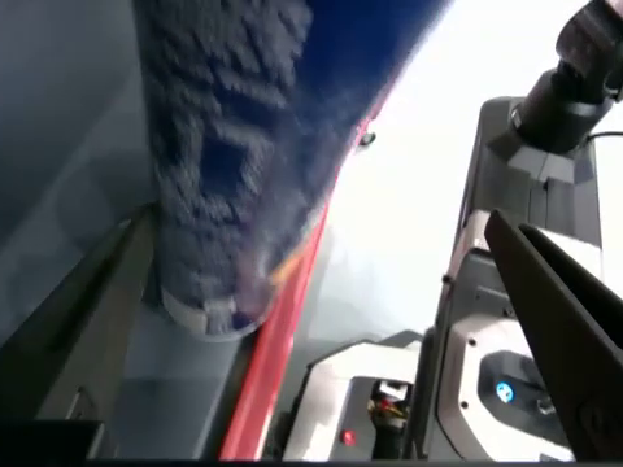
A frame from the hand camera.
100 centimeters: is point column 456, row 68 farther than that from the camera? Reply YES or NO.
YES
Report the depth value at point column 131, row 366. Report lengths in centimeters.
about 20.4 centimeters
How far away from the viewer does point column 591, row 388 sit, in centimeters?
about 8.8 centimeters
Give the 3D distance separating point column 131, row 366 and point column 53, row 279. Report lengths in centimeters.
about 6.4 centimeters
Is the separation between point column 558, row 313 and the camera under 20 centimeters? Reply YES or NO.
YES
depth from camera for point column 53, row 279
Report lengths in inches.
about 8.5 inches
